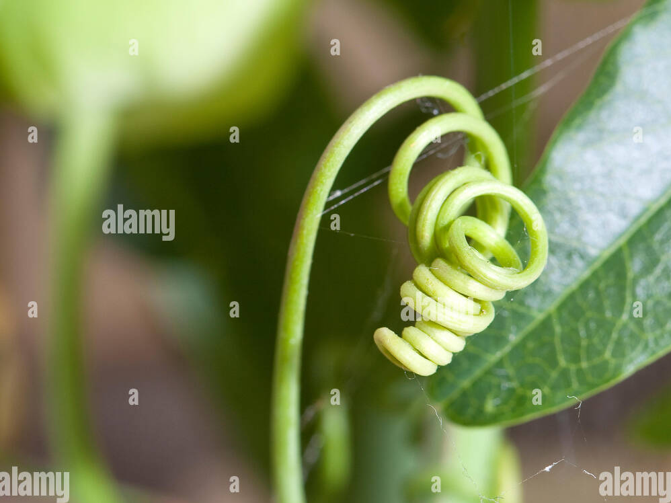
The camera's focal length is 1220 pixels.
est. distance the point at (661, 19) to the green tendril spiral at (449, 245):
0.9 inches
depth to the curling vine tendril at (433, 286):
2.9 inches
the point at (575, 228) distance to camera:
3.1 inches
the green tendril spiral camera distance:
2.9 inches
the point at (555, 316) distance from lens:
3.2 inches
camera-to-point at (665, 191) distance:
3.2 inches
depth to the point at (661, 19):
3.2 inches
